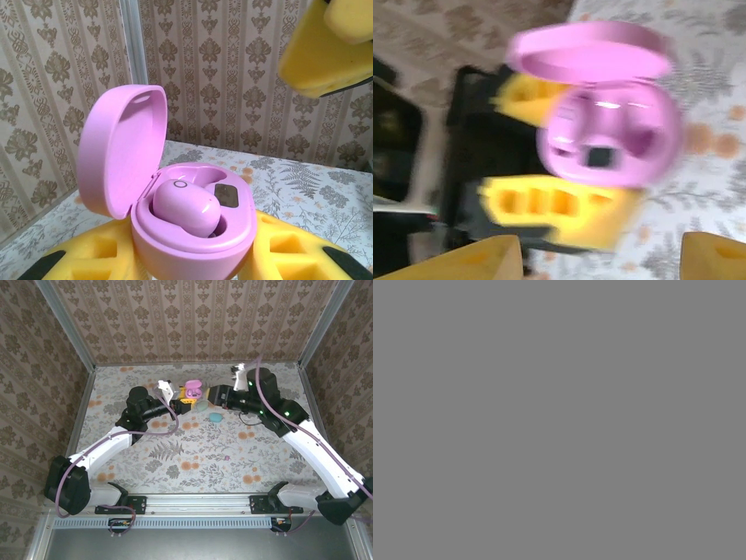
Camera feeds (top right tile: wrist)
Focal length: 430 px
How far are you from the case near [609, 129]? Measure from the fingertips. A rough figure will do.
6 centimetres.
